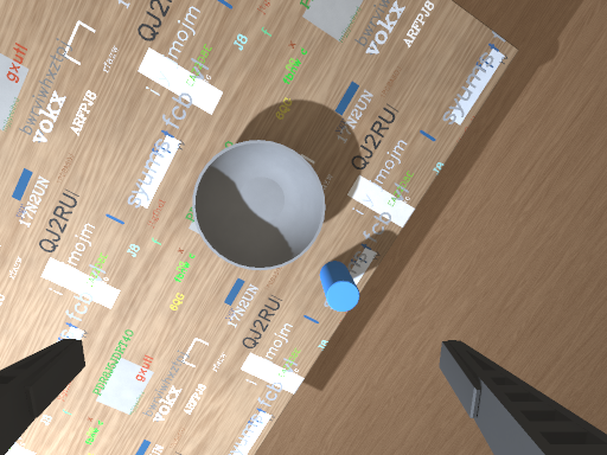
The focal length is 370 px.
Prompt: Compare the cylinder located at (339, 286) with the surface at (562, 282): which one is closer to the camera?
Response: Closer: the cylinder located at (339, 286)

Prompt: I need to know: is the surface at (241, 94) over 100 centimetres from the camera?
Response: no

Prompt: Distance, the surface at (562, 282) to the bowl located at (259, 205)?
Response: Looks like 137.4 centimetres.

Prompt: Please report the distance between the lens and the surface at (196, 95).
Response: I'd estimate 41.4 centimetres.

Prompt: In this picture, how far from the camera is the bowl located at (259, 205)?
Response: Approximately 44.3 centimetres.

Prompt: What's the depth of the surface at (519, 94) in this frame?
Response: Depth: 118.1 centimetres.

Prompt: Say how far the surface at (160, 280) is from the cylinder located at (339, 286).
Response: It's about 22.7 centimetres.

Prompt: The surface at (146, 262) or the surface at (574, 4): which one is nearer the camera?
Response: The surface at (146, 262) is in front.

